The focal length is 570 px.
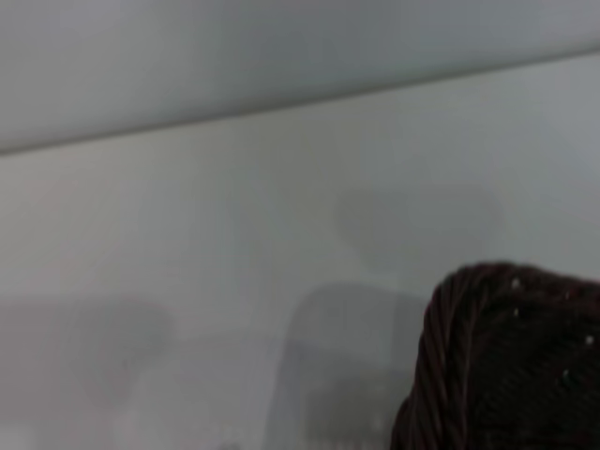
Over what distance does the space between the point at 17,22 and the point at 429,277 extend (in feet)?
0.809

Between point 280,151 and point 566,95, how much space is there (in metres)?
0.255

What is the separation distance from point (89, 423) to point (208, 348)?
61 mm

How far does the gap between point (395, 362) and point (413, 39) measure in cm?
21.1

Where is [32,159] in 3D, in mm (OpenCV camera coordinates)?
(-140, -36, 308)

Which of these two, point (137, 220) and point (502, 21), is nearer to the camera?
point (137, 220)

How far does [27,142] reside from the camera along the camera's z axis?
315 millimetres

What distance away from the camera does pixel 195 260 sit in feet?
0.990

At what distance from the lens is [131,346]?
0.887 feet

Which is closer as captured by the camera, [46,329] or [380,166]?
[46,329]

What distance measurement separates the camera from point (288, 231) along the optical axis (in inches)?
12.84

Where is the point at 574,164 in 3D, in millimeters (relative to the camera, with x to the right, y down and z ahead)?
(203, -46, 417)

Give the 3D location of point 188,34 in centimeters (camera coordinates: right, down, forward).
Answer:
(-5.4, -9.9, 29.5)

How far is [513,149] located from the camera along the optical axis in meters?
0.410

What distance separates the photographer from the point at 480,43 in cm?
41.7

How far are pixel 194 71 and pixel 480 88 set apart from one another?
22.9cm

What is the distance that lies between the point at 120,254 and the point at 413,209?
0.178 m

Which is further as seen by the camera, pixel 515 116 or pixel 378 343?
pixel 515 116

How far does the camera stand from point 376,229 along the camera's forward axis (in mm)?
343

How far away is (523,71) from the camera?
462mm

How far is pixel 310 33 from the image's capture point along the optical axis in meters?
0.331
